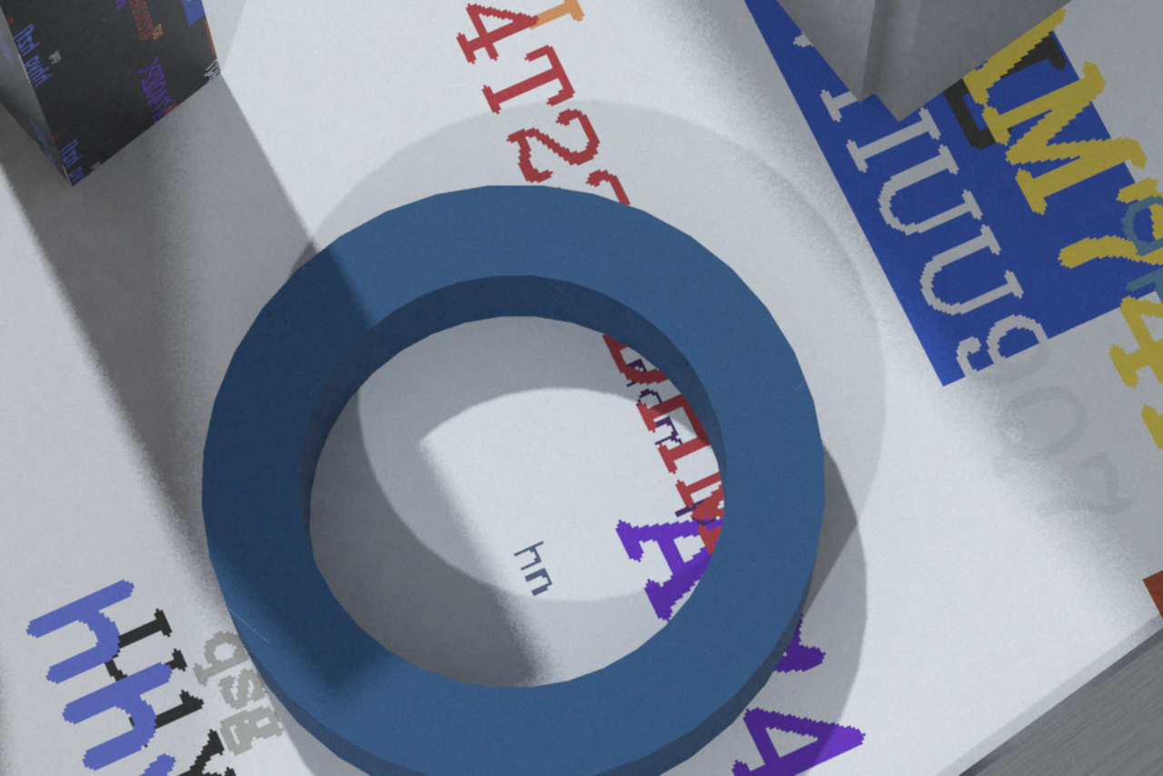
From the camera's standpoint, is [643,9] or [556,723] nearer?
[556,723]

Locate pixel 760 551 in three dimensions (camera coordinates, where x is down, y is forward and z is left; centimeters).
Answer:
(2.9, 69.4, -3.2)

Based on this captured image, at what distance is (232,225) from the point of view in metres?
0.739

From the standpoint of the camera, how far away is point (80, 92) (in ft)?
2.322

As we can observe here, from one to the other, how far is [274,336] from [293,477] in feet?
0.087

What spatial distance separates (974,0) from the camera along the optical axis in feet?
2.322

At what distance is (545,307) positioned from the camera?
72.6 cm

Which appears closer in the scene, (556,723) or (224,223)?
(556,723)

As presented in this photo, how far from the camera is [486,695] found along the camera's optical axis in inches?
27.06

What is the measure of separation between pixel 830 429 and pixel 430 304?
7.7cm

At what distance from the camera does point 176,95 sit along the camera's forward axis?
74.1 centimetres

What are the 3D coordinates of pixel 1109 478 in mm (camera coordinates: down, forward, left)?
(17, 722, -97)

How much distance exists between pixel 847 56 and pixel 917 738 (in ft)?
0.418

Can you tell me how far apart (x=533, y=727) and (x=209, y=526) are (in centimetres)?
6.8

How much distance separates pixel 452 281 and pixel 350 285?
0.72 inches

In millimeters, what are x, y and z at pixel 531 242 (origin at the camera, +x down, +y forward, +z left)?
(-26, 712, 9)

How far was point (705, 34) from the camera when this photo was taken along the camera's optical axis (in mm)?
749

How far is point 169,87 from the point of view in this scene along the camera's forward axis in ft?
2.411

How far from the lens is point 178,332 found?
733mm

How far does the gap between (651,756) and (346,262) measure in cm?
10.5

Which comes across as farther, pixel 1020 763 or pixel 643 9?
pixel 643 9
